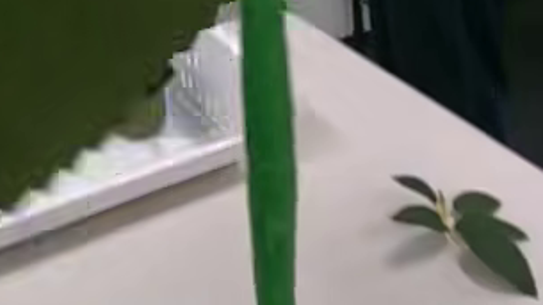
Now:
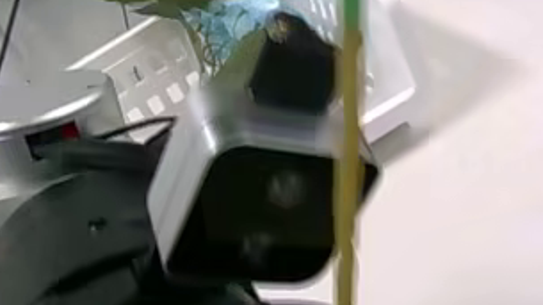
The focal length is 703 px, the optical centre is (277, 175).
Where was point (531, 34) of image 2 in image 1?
[354, 115]
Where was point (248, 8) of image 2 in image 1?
hidden
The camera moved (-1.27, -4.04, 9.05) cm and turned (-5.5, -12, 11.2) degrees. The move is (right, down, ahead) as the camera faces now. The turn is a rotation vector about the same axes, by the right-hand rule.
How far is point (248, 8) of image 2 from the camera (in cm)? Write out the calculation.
Match in image 1: hidden, so can't triangulate
Estimated depth ≈ 74.0 cm
